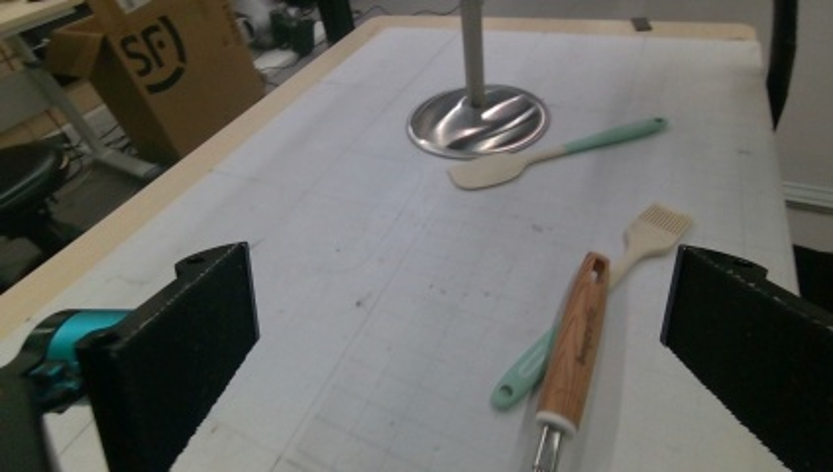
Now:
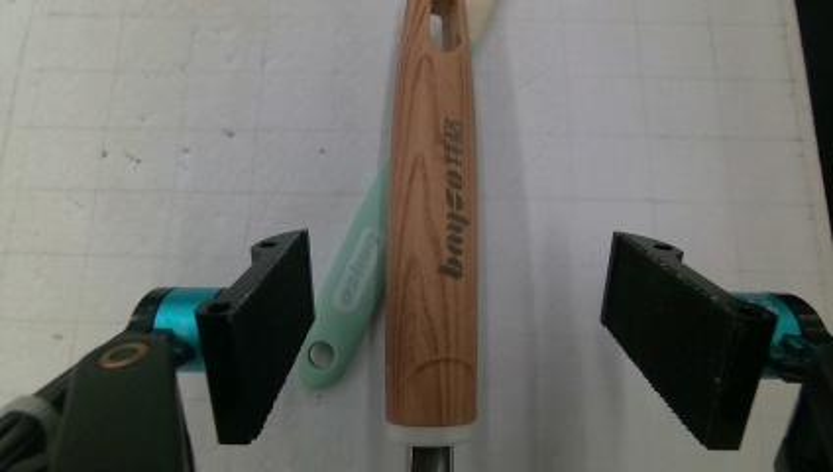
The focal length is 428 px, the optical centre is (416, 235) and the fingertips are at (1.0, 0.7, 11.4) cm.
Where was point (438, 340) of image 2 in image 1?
[568, 383]
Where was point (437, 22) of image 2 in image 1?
[594, 274]
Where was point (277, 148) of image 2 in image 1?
[506, 305]
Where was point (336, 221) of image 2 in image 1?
[527, 341]
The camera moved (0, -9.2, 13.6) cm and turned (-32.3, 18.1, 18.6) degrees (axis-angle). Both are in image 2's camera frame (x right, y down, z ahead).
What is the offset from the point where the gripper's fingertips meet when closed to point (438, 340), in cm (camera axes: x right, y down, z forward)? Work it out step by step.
Match in image 1: (568, 383)
Lens distortion: small
With the camera's turn undone = (568, 383) rotated by (32.3, -18.1, -18.6) degrees = (423, 104)
Disparity in y = 104 - 340 = -236 px
Pixels from centre = 104 - 235 = -131 px
Depth = (focal length * move down - pixels from centre * move ahead) / disparity = (428 * (-9.2) - (-131) * 13.6) / (-236) = (-3937.6 - (-1781.6)) / (-236) = -2156 / (-236) = 9.1 cm
Right of the camera = (x - centre x) * depth / focal length = (438 - 416) * 9.1 / 428 = 0.5 cm
Down from the camera = (y - centre y) * depth / focal length = (340 - 235) * 9.1 / 428 = 2.2 cm
Offset = (right, down, depth) - fingertips = (0.5, 2.2, 9.1) - (1.0, 0.7, 11.4) = (-0.5, 1.5, -2.3) cm
Between the fingers? maybe
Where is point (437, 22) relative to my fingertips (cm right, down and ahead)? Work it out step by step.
Match in image 1: (594, 274)
Lens distortion: small
With the camera's turn undone = (594, 274) rotated by (32.3, -18.1, -18.6) degrees = (424, -18)
Disparity in y = -18 - 22 = -40 px
Pixels from centre = -18 - 235 = -253 px
Depth = (focal length * move down - pixels from centre * move ahead) / disparity = (428 * (-9.2) - (-253) * 13.6) / (-40) = (-3937.6 - (-3440.8)) / (-40) = -496.8 / (-40) = 12.4 cm
Right of the camera = (x - centre x) * depth / focal length = (437 - 416) * 12.4 / 428 = 0.6 cm
Down from the camera = (y - centre y) * depth / focal length = (22 - 235) * 12.4 / 428 = -6.2 cm
Offset = (right, down, depth) - fingertips = (0.6, -6.2, 12.4) - (1.0, 0.7, 11.4) = (-0.4, -6.9, 1.0) cm
Between the fingers? no
